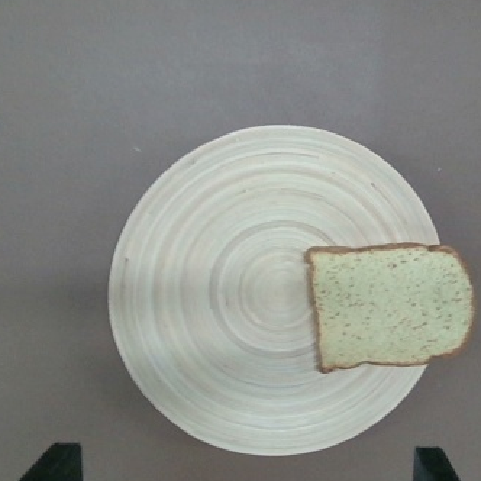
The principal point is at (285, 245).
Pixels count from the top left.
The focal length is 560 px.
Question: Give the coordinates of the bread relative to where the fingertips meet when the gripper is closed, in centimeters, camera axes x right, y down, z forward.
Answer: [10.4, -1.1, 33.3]

